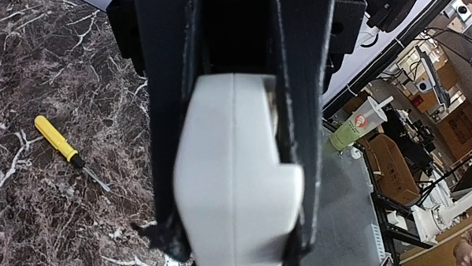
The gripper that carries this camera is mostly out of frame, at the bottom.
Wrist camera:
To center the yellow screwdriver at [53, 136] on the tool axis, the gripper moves 0.245 meters to the left and 0.063 meters down.
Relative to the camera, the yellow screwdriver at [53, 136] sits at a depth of 0.308 meters.
